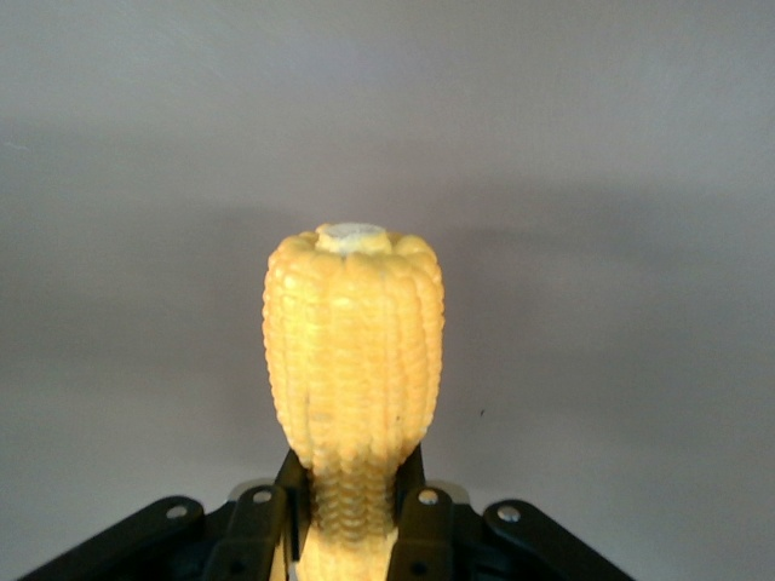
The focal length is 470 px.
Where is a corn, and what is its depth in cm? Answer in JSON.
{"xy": [354, 291], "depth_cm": 11.2}
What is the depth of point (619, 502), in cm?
29.7
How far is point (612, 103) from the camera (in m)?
0.21
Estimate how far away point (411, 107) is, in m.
0.22
